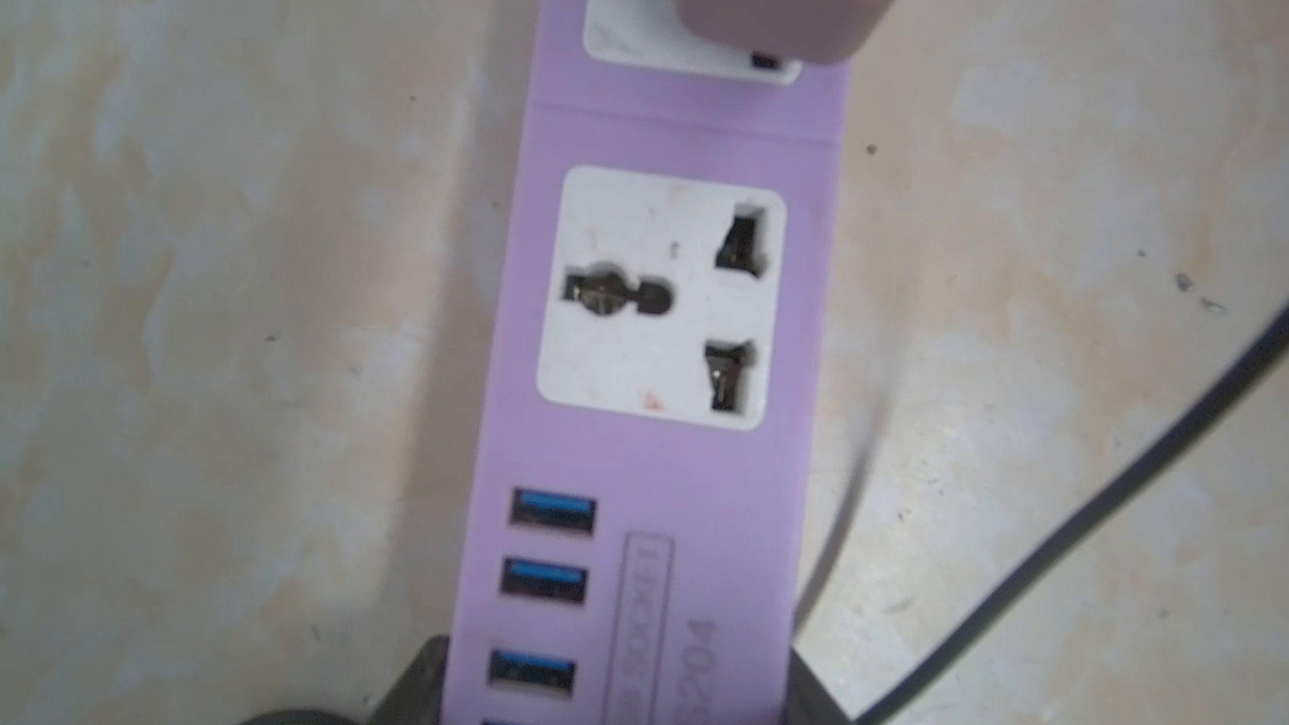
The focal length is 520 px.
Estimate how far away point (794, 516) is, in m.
0.070
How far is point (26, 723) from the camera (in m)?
0.094
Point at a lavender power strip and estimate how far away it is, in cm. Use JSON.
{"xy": [637, 504], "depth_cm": 7.0}
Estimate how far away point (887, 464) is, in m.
0.097
